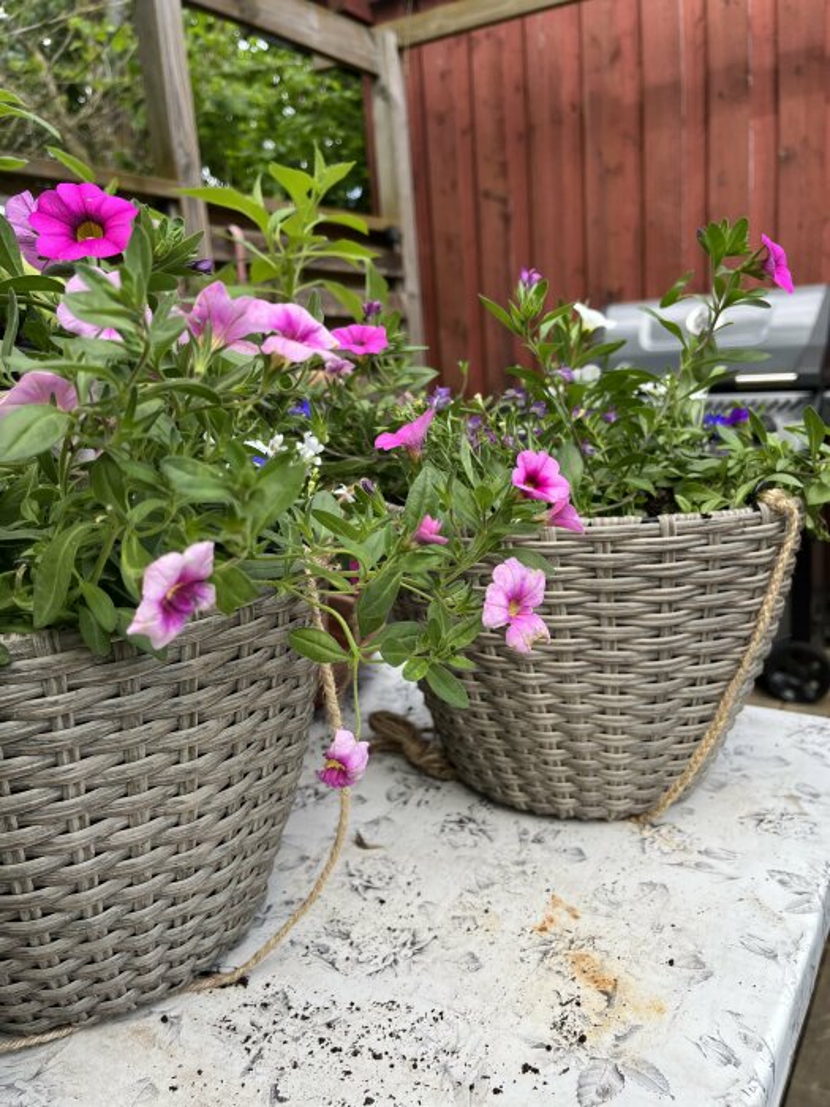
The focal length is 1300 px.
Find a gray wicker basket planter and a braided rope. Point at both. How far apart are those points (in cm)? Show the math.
Gray wicker basket planter: pixel (617, 663), depth ≈ 89.5 cm
Braided rope: pixel (748, 657), depth ≈ 91.6 cm
Offset in the image plane ≈ 9.6 cm
Depth offset = 91.6 - 89.5 = 2.1 cm
Straight-line distance = √(offset in the image plane² + depth offset²) = √(9.6² + 2.1²) = 9.8 cm
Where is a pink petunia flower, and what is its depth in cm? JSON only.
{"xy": [174, 593], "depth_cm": 62.1}
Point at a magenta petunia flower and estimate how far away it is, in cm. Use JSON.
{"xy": [81, 223], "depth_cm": 70.3}
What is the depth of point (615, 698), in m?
0.903
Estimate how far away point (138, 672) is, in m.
0.701
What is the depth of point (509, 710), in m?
0.929
